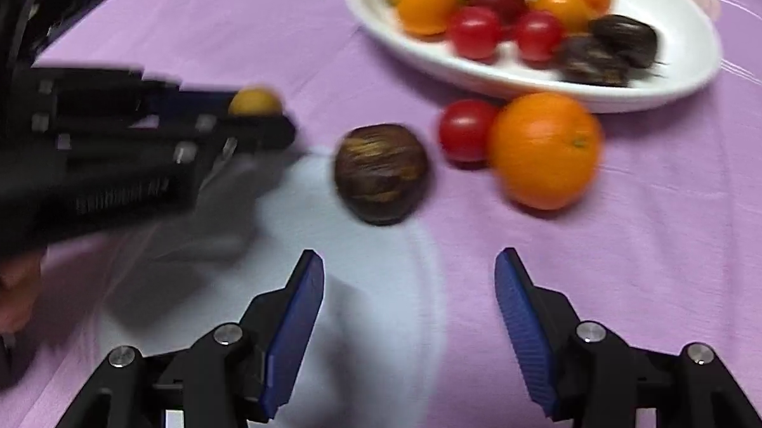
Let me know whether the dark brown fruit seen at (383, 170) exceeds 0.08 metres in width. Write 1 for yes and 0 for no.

0

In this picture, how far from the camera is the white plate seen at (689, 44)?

approximately 0.208 metres

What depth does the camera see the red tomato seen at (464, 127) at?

approximately 0.160 metres

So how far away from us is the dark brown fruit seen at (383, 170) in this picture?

approximately 0.143 metres

